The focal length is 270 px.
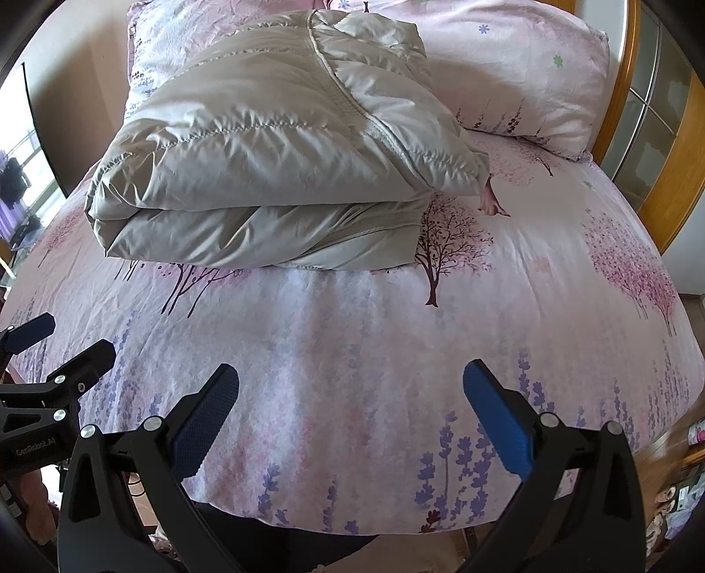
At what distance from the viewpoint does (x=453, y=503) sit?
10.7cm

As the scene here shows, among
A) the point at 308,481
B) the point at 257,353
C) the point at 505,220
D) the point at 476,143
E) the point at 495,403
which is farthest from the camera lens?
the point at 476,143

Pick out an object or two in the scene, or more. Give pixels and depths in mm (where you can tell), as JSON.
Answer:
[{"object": "bed", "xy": [550, 287], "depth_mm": 196}, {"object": "pillows", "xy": [528, 79]}]

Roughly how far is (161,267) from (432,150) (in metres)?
0.244

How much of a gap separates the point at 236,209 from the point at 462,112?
412mm

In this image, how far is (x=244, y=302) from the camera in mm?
185

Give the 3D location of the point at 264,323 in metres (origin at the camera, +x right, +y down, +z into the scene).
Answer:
(-0.058, 0.025, 0.175)

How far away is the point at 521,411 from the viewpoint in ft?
0.225

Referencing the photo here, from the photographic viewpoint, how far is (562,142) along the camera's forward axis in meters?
0.360

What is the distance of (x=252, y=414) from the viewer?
13.9 centimetres

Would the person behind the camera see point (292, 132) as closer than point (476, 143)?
Yes

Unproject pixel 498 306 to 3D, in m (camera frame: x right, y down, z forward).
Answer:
(0.112, 0.015, 0.185)

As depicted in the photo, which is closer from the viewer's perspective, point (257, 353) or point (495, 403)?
point (495, 403)

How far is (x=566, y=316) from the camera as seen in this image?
0.178 m

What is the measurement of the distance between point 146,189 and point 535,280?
0.299 meters

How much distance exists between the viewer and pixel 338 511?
10.7 cm

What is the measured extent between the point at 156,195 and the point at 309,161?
92mm

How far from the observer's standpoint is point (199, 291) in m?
0.190
